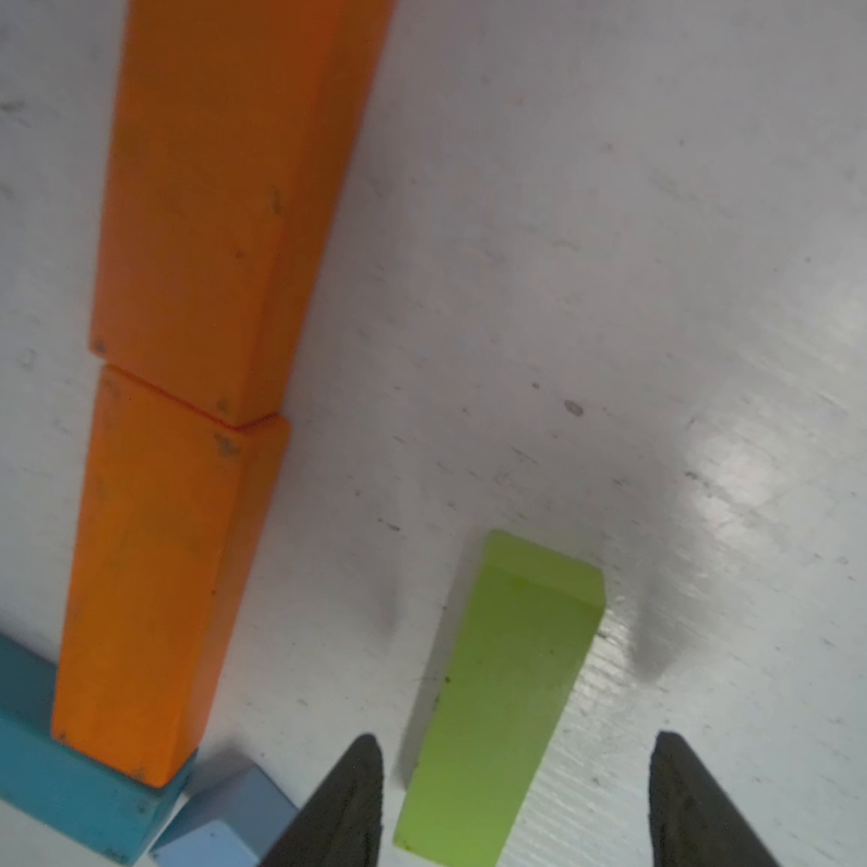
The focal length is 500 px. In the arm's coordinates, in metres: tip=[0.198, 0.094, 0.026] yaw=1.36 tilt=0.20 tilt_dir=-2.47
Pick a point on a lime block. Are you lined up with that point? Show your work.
Lime block: pixel (503, 713)
Going straight down, the gripper lands at: (500, 734)
Gap right in the image ≈ 0.001 m
Gap up in the image ≈ 0.005 m
Image right, in the arm's axes = (cos(yaw), sin(yaw)) = (cos(1.36), sin(1.36)) = (0.209, 0.978)
Image up, in the arm's axes = (-sin(yaw), cos(yaw)) = (-0.978, 0.209)
Move = gap right * image right + gap up * image up = 0.001 * (0.209, 0.978) + 0.005 * (-0.978, 0.209) = (-0.005, 0.002) m
Target = tip + move = (0.198, 0.094) + (-0.005, 0.002) = (0.193, 0.096) m
Distance to move = sqrt((-0.005)^2 + 0.002^2) = 0.005 m
Lined up (within 0.02 m)? 0.005 < 0.02, so yes
